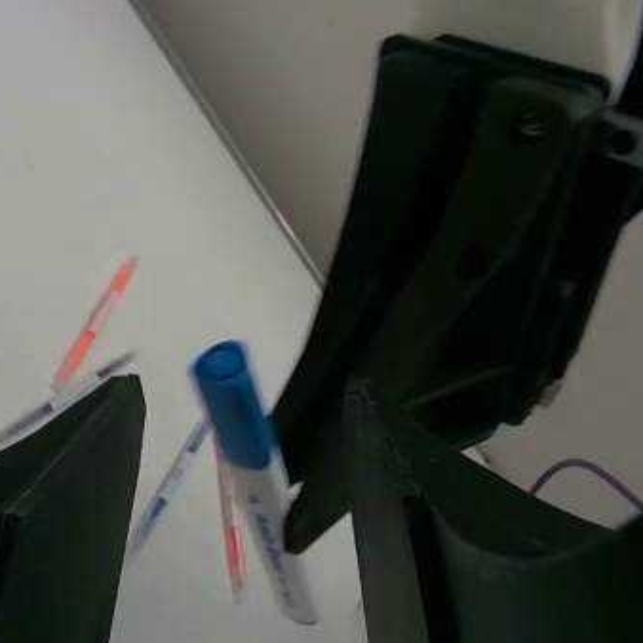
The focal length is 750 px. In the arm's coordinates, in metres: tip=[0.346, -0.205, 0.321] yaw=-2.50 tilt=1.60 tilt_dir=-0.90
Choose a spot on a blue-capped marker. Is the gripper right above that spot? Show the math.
Blue-capped marker: at (244, 428)
Going straight down, the gripper lands at: (236, 393)
Gap right in the picture ≈ 0.007 m
Gap up in the picture ≈ -0.003 m
Picture right, in the arm's axes = (cos(yaw), sin(yaw)) = (cos(-2.50), sin(-2.50)) = (-0.801, -0.598)
Picture up, in the arm's axes = (-sin(yaw), cos(yaw)) = (0.598, -0.801)
Move = gap right · picture right + gap up · picture up = 0.007 · (-0.801, -0.598) + (-0.003) · (0.598, -0.801) = (-0.007, -0.002) m
Goal = tip + move = (0.346, -0.205) + (-0.007, -0.002) = (0.339, -0.207) m
Length of the move = √((-0.007)² + (-0.002)²) = 0.007 m
Lined up (within 0.02 m)? 0.007 < 0.02, so yes
